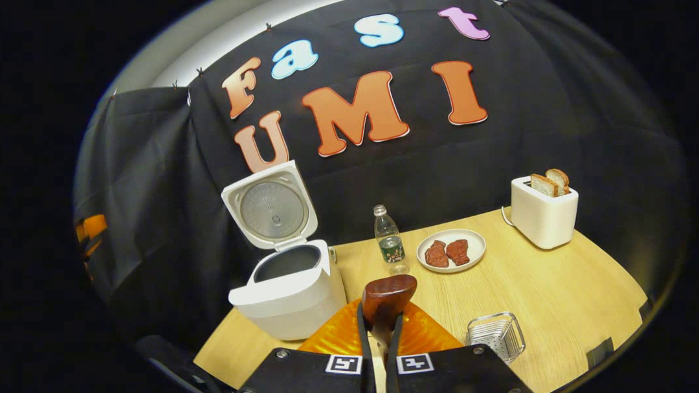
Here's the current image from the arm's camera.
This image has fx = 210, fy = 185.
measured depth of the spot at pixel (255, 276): 436 mm
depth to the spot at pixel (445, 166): 687 mm
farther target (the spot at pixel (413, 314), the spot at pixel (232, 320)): The spot at pixel (232, 320)
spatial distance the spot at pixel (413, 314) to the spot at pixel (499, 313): 297 mm
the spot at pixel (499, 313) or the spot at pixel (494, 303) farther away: The spot at pixel (494, 303)
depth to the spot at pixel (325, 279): 328 mm
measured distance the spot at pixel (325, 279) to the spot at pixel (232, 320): 466 mm
